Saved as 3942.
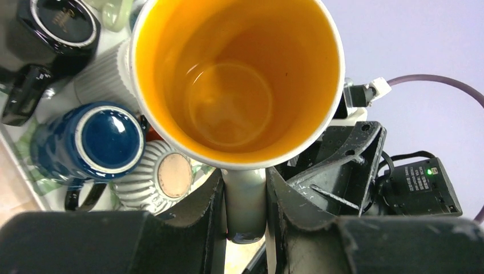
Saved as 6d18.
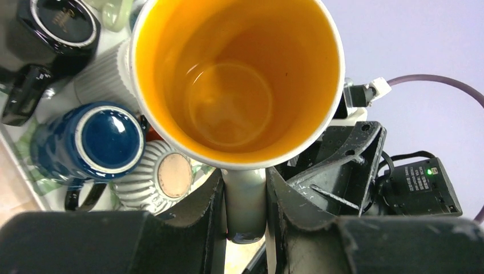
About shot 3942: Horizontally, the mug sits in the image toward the left.
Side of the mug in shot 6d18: left.
